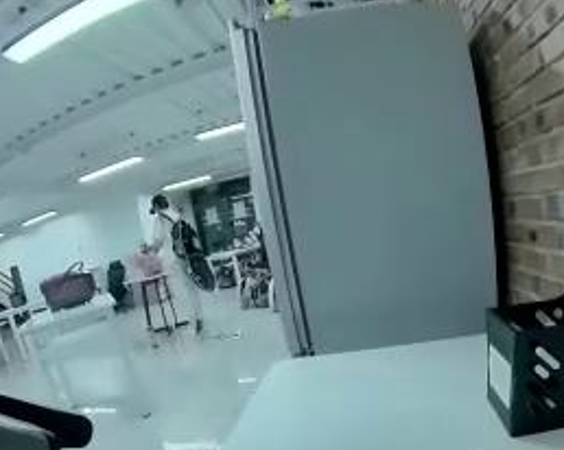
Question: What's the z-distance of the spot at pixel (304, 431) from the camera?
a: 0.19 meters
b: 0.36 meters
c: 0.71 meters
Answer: b

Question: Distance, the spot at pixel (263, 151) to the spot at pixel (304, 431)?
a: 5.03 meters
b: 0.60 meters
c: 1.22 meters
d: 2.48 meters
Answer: b

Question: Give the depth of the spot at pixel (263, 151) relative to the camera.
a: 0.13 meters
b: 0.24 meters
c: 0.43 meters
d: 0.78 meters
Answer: d

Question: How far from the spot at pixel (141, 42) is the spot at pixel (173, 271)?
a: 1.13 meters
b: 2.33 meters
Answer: b

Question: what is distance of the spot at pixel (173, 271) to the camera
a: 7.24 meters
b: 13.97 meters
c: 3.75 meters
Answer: c

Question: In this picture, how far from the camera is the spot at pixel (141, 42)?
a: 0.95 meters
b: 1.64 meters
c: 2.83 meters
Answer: c

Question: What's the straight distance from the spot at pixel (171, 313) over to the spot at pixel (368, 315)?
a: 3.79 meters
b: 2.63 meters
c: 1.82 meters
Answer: a

